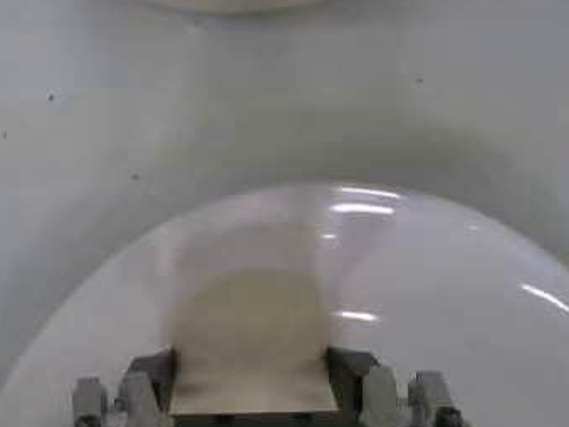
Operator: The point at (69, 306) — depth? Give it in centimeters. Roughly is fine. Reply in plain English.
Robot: Measured from the camera, the point at (69, 306) is 23cm away.
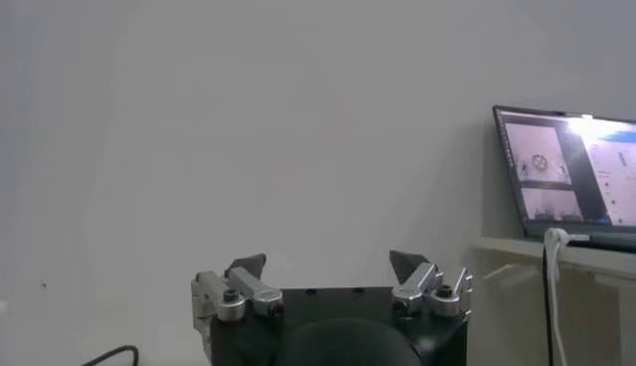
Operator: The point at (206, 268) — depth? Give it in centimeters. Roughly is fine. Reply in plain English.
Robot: Measured from the camera, the point at (206, 268) is 57cm away.
